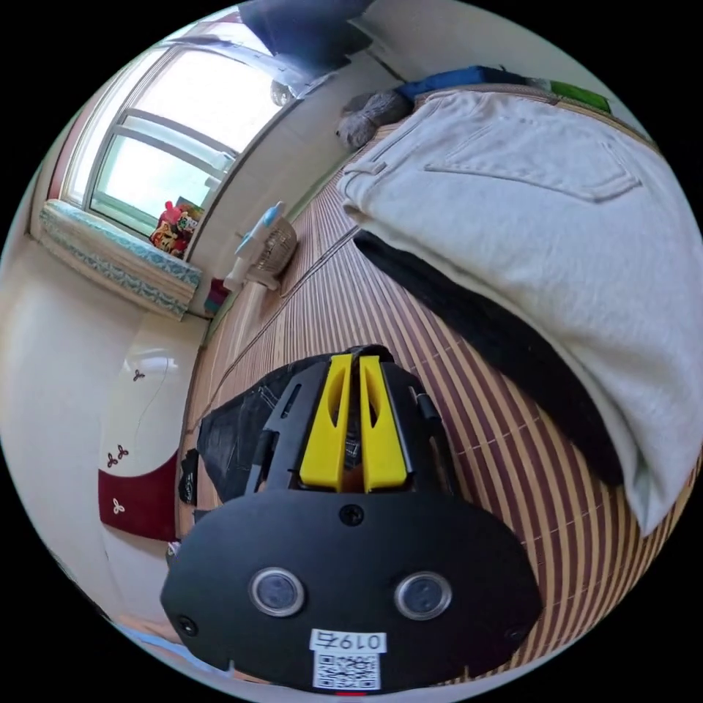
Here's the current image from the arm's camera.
<question>what depth is pixel (280, 241) at</question>
<answer>25.0 in</answer>
<question>what depth is pixel (231, 225) at</question>
<answer>46.3 in</answer>
<question>what depth is pixel (527, 266) at</question>
<answer>4.3 in</answer>
<question>what depth is pixel (187, 256) at</question>
<answer>48.4 in</answer>
